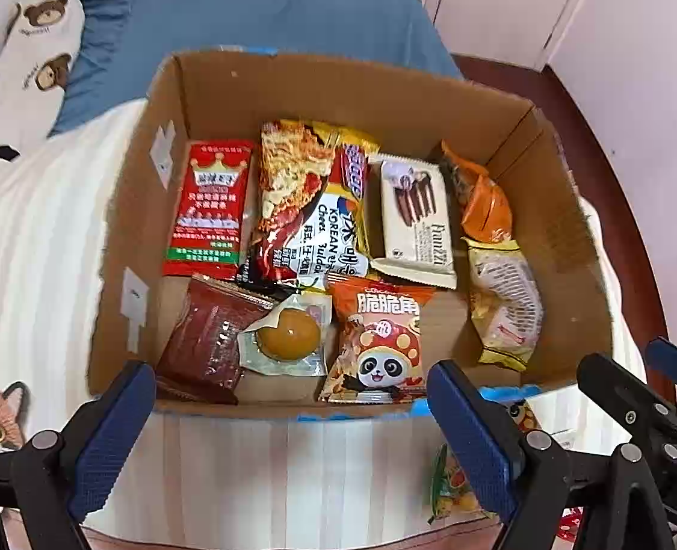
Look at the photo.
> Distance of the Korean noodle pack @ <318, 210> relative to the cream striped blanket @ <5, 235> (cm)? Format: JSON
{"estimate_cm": 28.0}
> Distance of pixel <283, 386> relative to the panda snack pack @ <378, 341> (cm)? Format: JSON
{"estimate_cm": 7.0}
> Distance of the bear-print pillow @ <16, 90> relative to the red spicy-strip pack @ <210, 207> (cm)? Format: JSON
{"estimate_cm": 92.4}
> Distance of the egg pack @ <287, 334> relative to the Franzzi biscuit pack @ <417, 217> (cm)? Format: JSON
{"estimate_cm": 13.6}
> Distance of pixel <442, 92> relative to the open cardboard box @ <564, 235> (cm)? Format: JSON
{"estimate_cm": 15.1}
